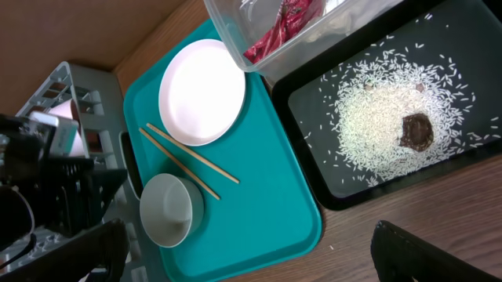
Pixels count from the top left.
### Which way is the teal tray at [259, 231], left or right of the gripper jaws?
right

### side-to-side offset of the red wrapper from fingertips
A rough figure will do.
right: 5 centimetres

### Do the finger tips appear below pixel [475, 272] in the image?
no

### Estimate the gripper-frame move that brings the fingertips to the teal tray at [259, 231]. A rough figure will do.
right: 1 centimetre, down: 22 centimetres, forward: 22 centimetres

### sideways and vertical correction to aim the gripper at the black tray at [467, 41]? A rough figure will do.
right: 24 centimetres, up: 5 centimetres

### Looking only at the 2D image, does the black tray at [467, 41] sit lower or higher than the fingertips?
higher

